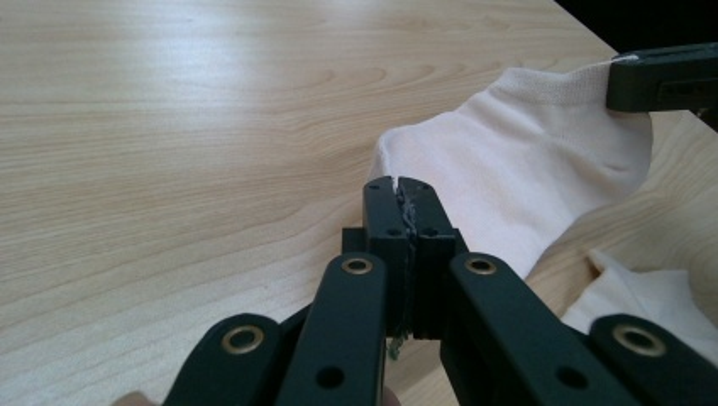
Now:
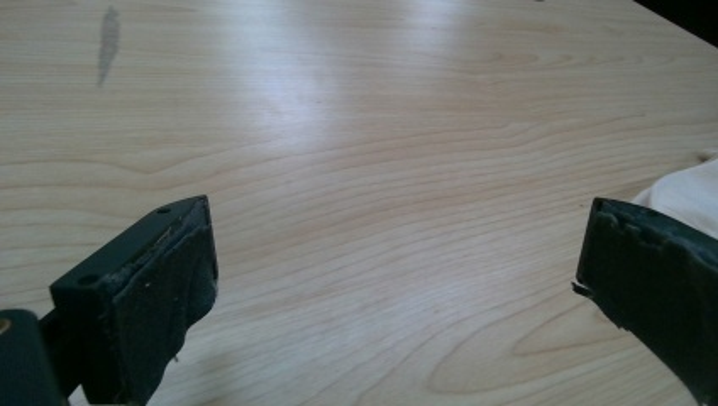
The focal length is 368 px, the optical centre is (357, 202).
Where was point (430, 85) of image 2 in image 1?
[187, 147]
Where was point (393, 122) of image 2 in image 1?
[72, 245]
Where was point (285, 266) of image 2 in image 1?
out of view
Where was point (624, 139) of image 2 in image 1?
hidden
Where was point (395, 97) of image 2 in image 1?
[104, 183]
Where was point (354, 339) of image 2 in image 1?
out of view
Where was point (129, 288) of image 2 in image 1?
on the gripper
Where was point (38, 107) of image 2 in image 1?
out of view
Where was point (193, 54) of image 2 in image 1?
out of view
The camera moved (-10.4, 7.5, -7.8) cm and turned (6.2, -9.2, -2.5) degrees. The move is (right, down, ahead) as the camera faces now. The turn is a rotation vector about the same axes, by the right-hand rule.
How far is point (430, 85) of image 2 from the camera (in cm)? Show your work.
In image 1: (187, 147)
Lens distortion: small
Without the rotation = (187, 147) rotated by (-6.2, 9.2, 2.5) degrees = (257, 184)
Parallax in x = 257 - 430 = -173 px
Pixels from centre = 257 - 357 = -100 px
Depth = (focal length × move right - pixels from centre × move ahead) / parallax = (368 × (-10.4) - (-100) × (-7.8)) / (-173) = (-3827.2 - 780) / (-173) = -4607.2 / (-173) = 26.6 cm
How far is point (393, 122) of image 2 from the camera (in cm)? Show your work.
In image 1: (72, 245)
Lens distortion: small
Without the rotation = (72, 245) rotated by (-6.2, 9.2, 2.5) degrees = (151, 269)
Parallax in x = 151 - 393 = -242 px
Pixels from centre = 151 - 357 = -206 px
Depth = (focal length × move right - pixels from centre × move ahead) / parallax = (368 × (-10.4) - (-206) × (-7.8)) / (-242) = (-3827.2 - 1606.8) / (-242) = -5434 / (-242) = 22.5 cm
